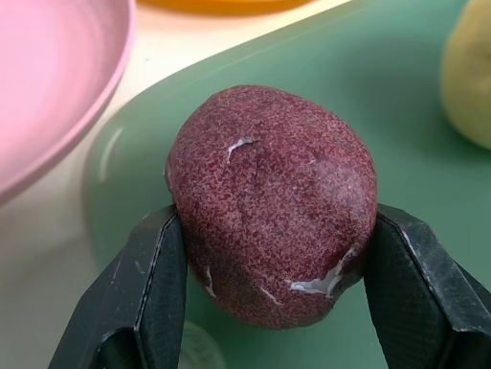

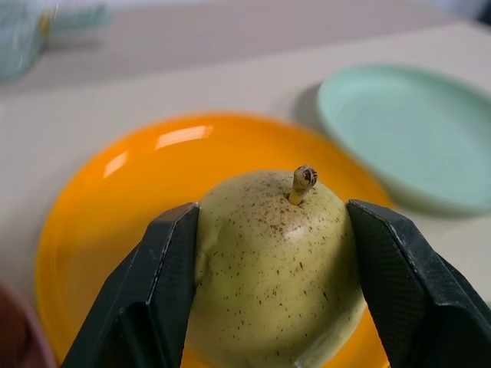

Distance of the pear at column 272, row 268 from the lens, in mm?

About 80mm from the camera.

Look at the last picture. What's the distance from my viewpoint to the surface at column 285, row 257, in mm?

81mm or so.

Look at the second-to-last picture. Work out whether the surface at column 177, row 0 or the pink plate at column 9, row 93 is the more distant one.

the surface at column 177, row 0

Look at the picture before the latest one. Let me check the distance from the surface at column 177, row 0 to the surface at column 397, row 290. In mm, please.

181mm or so.

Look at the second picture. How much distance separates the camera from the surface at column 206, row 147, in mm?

It's about 229mm away.

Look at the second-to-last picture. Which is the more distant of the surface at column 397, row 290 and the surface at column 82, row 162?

The surface at column 82, row 162, I'd say.

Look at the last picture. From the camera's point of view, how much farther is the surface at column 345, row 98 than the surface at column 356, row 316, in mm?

Roughly 206mm.

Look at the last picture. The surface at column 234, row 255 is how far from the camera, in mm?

Roughly 84mm from the viewpoint.

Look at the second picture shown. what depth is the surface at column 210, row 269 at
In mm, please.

The surface at column 210, row 269 sits about 87mm away.

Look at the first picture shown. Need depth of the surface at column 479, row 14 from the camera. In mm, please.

126mm.

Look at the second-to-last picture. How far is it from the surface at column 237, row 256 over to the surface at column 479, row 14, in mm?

About 116mm.

